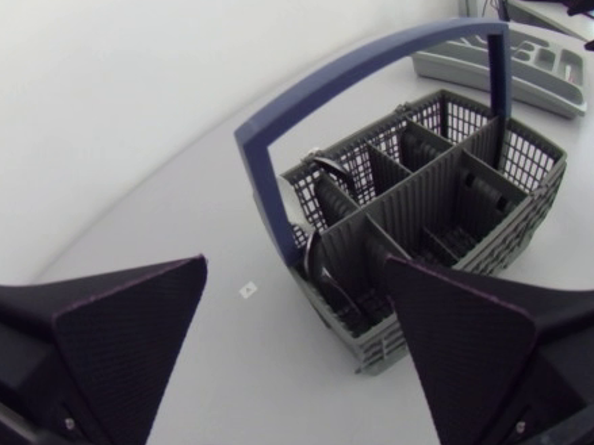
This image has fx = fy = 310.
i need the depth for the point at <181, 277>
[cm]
8.8 centimeters

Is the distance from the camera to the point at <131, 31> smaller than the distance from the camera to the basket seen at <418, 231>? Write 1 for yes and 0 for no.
0

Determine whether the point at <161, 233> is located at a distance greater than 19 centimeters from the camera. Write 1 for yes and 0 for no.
1

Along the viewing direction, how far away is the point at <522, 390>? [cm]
4.0 centimeters

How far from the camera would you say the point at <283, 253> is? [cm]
18.0 centimeters

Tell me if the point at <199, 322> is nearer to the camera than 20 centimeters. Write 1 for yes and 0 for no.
0

